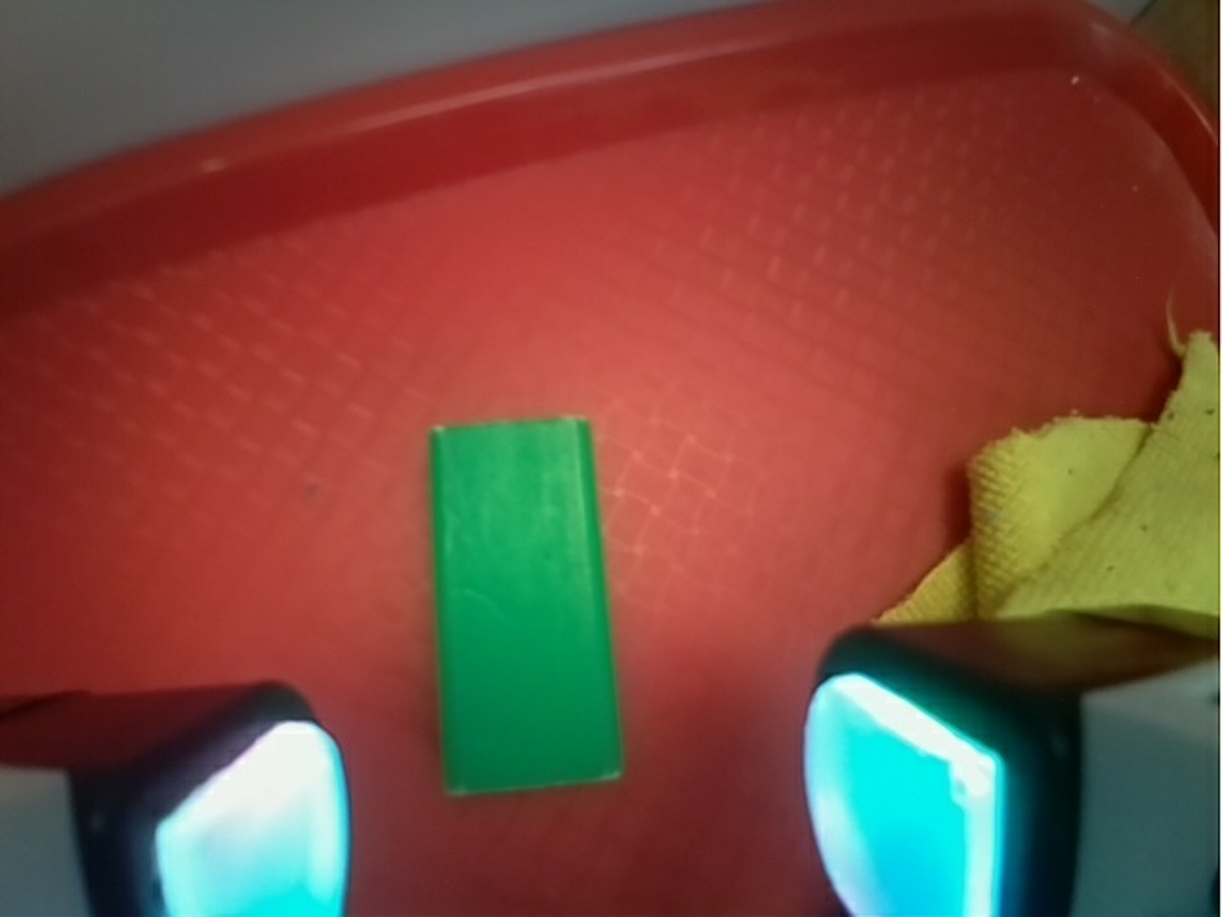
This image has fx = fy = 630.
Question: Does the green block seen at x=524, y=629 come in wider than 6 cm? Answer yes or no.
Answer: no

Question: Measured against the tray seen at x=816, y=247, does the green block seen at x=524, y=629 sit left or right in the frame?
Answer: left

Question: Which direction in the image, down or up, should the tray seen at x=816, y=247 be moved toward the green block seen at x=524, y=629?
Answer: down

